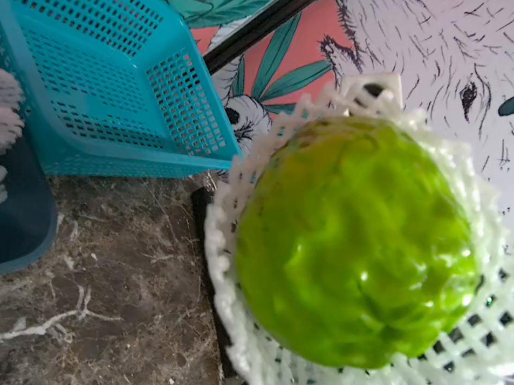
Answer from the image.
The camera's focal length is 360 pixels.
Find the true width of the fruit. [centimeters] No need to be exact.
6

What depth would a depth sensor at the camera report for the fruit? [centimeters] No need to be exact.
9

